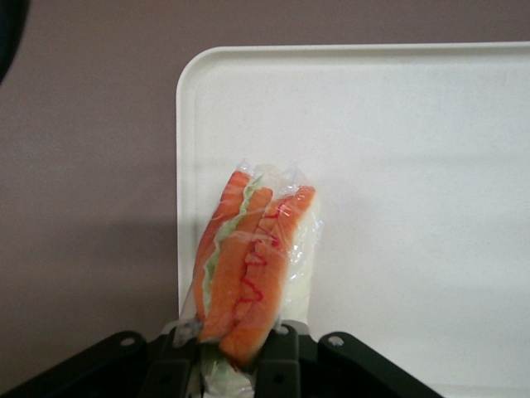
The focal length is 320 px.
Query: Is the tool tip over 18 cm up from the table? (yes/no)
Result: no
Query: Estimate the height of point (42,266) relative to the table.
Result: It's 0.0 cm up.
